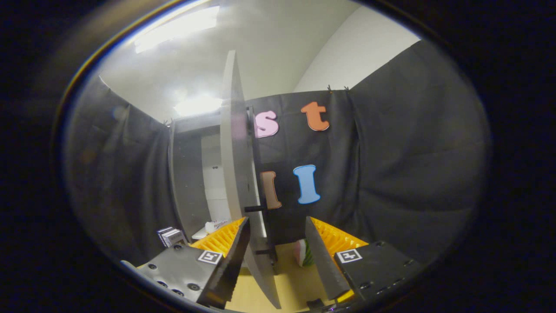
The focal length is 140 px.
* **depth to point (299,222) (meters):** 0.939
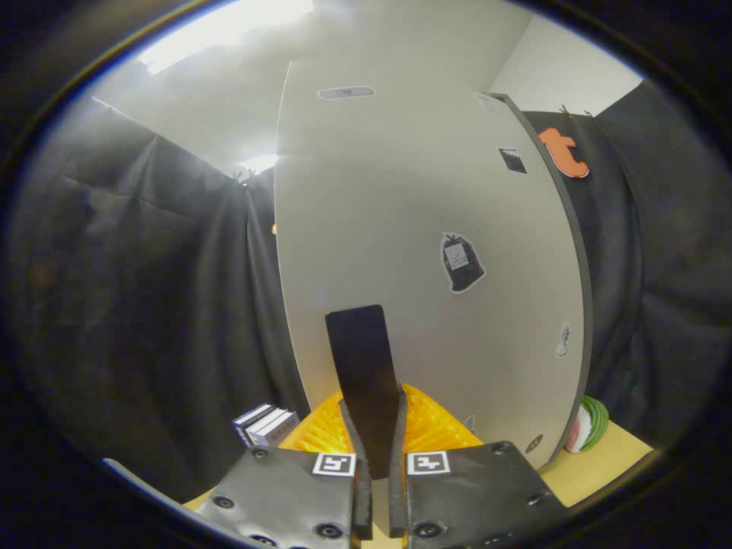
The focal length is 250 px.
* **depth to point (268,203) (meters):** 1.026
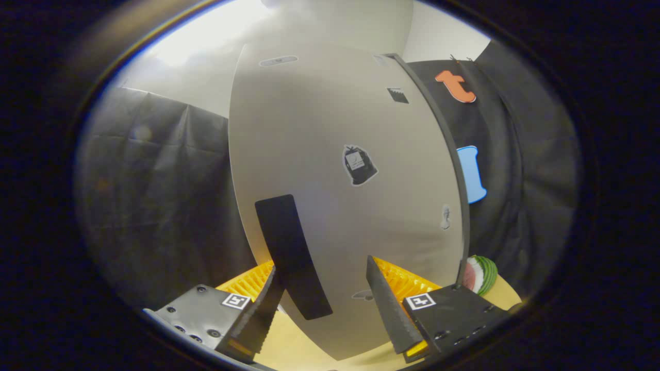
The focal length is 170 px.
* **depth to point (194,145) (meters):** 0.571
